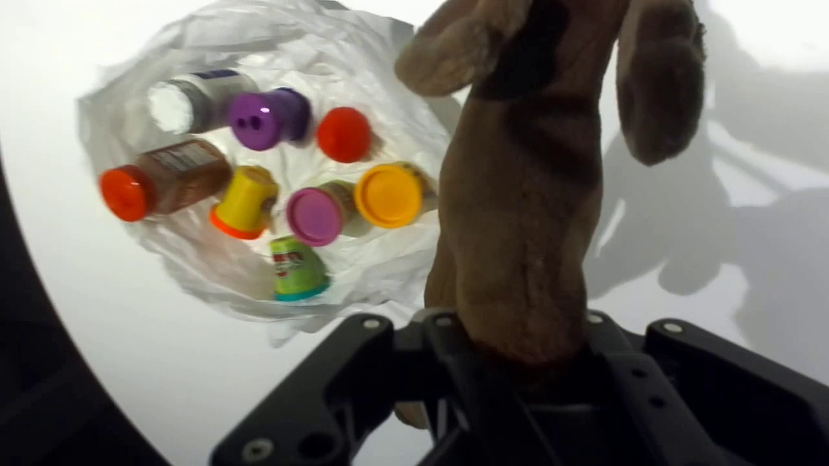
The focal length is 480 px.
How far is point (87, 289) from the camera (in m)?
0.62
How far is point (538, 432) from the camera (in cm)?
7.9
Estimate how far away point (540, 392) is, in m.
0.11
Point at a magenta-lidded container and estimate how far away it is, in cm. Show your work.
Location: (320, 211)
Edge pixels: (316, 187), (331, 242)
Size in pixels = √((331 − 316)² + (242 − 187)²) = 57 px
Real size ≈ 4.9 cm
Distance from the camera = focal length × real size / size in pixels = 480 × 4.9 / 57 = 41.3 cm
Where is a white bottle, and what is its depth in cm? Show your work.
Location: (188, 99)
Edge pixels: (199, 71), (206, 131)
Size in pixels = √((206 − 199)² + (131 − 71)²) = 60 px
Real size ≈ 4.4 cm
Distance from the camera = focal length × real size / size in pixels = 480 × 4.4 / 60 = 35.2 cm
